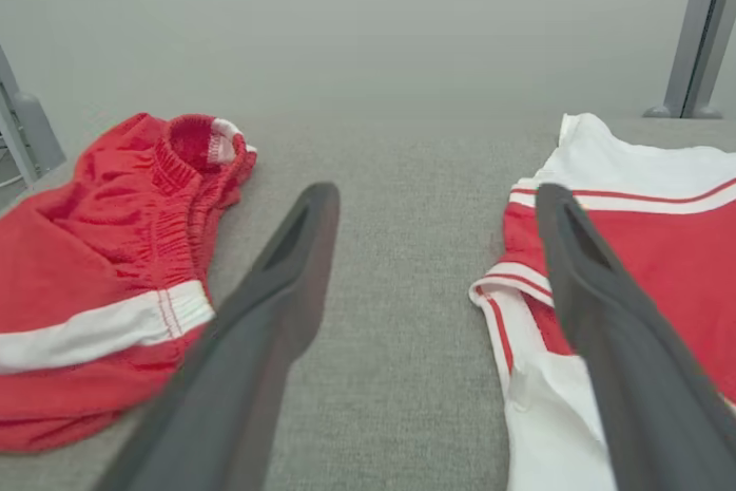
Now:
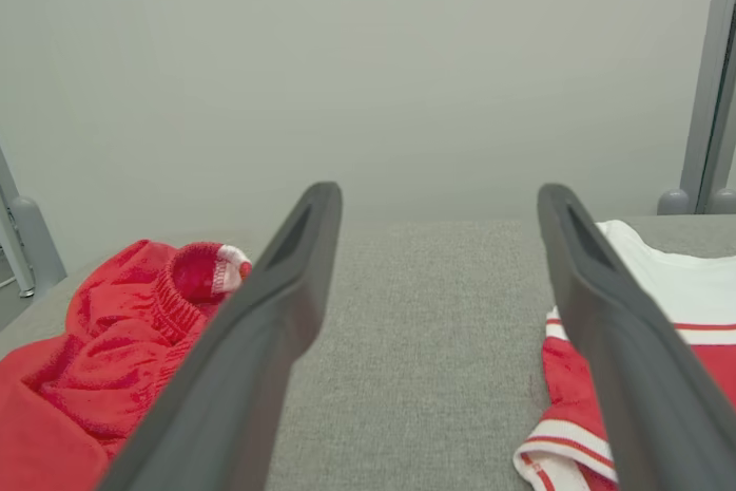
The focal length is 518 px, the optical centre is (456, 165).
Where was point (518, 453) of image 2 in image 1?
[473, 287]
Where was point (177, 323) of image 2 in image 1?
[175, 180]
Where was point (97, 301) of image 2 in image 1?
[101, 161]
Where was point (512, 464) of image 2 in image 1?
[468, 295]
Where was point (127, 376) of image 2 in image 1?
[130, 215]
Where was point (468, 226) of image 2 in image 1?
[450, 118]
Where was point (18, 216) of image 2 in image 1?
[21, 114]
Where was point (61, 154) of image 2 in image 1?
[60, 51]
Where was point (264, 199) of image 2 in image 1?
[259, 101]
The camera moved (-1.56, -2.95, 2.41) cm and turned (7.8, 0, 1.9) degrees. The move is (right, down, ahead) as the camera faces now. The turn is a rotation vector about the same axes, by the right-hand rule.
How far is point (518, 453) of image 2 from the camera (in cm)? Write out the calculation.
Match in image 1: (473, 287)
Lens distortion: small
Corrected for the turn = (473, 287) rotated by (-7.8, 0, -1.9) degrees = (479, 364)
Disparity in y = 364 - 453 = -89 px
Pixels from centre = 364 - 165 = 199 px
Depth = (focal length · move down - pixels from centre · move ahead) / disparity = (518 · (-2.95) - 199 · 2.41) / (-89) = (-1528.1 - 479.59) / (-89) = -2007.69 / (-89) = 22.6 cm
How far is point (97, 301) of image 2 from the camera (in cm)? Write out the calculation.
Match in image 1: (101, 161)
Lens distortion: too large to triangulate
Depth by eye ≈ 28.8 cm
